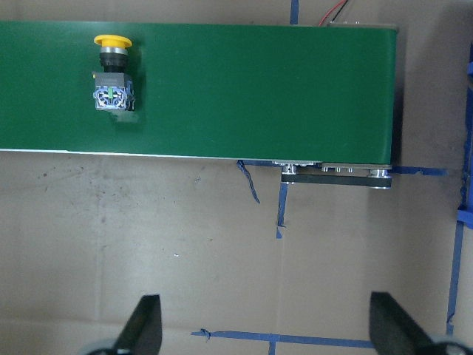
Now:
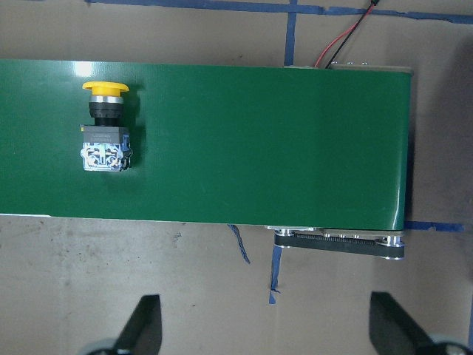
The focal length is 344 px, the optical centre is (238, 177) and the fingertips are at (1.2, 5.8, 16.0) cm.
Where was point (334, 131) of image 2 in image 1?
[330, 79]
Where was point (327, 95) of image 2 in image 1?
[324, 48]
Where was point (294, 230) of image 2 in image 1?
[297, 166]
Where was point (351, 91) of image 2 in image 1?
[345, 45]
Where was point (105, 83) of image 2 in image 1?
[112, 36]
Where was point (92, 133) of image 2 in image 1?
[101, 78]
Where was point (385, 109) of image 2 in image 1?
[374, 60]
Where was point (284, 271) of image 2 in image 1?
[290, 209]
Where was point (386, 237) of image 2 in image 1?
[376, 170]
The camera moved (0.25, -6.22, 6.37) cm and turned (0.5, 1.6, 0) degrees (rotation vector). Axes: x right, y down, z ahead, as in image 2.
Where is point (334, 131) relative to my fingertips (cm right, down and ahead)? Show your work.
Same point in image 1: (330, 79)
Lens distortion: small
Without the rotation = (330, 79) rotated by (-0.5, -1.6, 0) degrees = (320, 83)
Shift in y = 83 - 131 = -48 px
Pixels from centre = 83 - 177 = -94 px
Depth = (focal length * move down - pixels from centre * move ahead) / shift = (344 * (-6.22) - (-94) * 6.37) / (-48) = (-2139.68 - (-598.78)) / (-48) = -1540.9 / (-48) = 32.1 cm
Right of the camera = (x - centre x) * depth / focal length = (334 - 238) * 32.1 / 344 = 9.0 cm
Down from the camera = (y - centre y) * depth / focal length = (131 - 177) * 32.1 / 344 = -4.3 cm
Offset = (right, down, depth) - fingertips = (9.0, -4.3, 32.1) - (1.2, 5.8, 16.0) = (7.8, -10.1, 16.1) cm
Between the fingers? no
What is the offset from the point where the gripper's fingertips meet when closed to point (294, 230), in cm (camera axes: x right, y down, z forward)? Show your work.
Same point in image 1: (297, 166)
Lens distortion: small
Without the rotation = (297, 166) rotated by (-0.5, -1.6, 0) degrees = (287, 169)
Shift in y = 169 - 230 = -61 px
Pixels from centre = 169 - 177 = -8 px
Depth = (focal length * move down - pixels from centre * move ahead) / shift = (344 * (-6.22) - (-8) * 6.37) / (-61) = (-2139.68 - (-50.96)) / (-61) = -2088.72 / (-61) = 34.2 cm
Right of the camera = (x - centre x) * depth / focal length = (294 - 238) * 34.2 / 344 = 5.6 cm
Down from the camera = (y - centre y) * depth / focal length = (230 - 177) * 34.2 / 344 = 5.3 cm
Offset = (right, down, depth) - fingertips = (5.6, 5.3, 34.2) - (1.2, 5.8, 16.0) = (4.4, -0.5, 18.2) cm
Between the fingers? no
